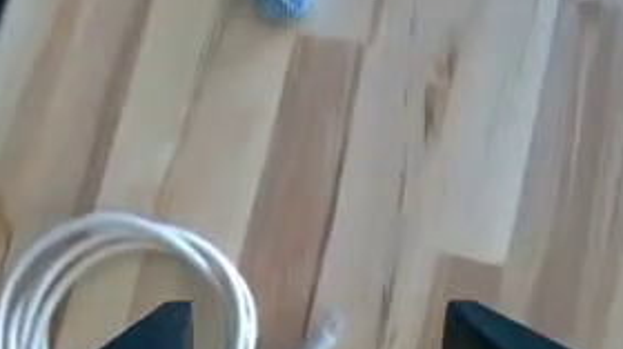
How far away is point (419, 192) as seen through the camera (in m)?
0.375

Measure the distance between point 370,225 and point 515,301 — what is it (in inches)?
3.14

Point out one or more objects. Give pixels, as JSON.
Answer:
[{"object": "white coiled cable", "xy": [239, 338]}]

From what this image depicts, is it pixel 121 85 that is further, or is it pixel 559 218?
pixel 121 85

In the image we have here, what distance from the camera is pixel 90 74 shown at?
0.417m

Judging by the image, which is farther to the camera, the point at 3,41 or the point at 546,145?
the point at 3,41

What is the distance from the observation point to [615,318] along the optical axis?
350 mm

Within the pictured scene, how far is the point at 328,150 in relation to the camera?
0.387m

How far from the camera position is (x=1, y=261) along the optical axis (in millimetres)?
400

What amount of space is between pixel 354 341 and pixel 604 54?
193 mm

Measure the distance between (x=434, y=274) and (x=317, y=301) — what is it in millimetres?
61

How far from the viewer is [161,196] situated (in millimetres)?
394

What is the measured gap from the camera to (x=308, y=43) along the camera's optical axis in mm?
402

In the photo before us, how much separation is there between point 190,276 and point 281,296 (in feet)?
0.167

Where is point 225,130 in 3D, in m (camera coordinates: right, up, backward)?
(-0.048, 0.024, -0.397)

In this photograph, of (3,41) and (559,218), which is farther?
(3,41)

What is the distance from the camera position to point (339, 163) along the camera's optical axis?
38.5cm

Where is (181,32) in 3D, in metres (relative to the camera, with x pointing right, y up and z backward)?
(-0.075, 0.082, -0.414)
